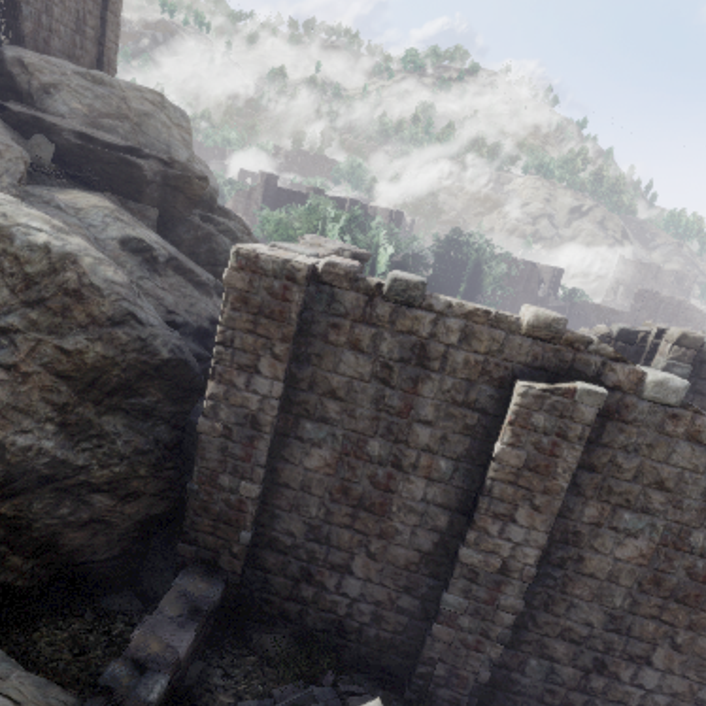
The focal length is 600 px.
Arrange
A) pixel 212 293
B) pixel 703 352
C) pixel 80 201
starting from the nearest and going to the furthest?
pixel 80 201 → pixel 212 293 → pixel 703 352

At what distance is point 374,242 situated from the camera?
51745 mm

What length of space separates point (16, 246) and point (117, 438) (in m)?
3.66

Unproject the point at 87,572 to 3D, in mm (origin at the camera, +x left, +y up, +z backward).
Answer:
(5215, -4347, -11403)

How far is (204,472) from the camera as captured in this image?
10840 millimetres

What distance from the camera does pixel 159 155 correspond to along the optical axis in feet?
63.7

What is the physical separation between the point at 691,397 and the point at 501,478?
11915 millimetres

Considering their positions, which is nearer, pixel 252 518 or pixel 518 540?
pixel 518 540

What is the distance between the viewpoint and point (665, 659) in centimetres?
1057

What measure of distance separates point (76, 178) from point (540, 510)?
15.9 meters

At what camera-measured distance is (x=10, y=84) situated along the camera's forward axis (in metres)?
18.8

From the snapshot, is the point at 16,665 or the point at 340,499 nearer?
the point at 16,665

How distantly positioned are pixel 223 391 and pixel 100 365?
7.11 ft

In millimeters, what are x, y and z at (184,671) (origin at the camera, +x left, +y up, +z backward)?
(2806, -5295, -9489)

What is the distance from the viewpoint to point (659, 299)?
81.6 metres

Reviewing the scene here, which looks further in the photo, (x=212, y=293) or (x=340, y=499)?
(x=212, y=293)

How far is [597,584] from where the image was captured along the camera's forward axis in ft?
34.4

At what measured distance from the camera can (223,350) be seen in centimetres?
1030

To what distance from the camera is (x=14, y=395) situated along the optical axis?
9680mm

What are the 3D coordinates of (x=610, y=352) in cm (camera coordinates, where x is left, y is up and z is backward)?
(-410, -3, -975)

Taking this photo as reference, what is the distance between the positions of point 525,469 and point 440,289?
1989 inches

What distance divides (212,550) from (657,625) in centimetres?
826

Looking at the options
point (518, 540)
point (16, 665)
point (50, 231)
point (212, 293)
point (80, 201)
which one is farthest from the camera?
point (212, 293)
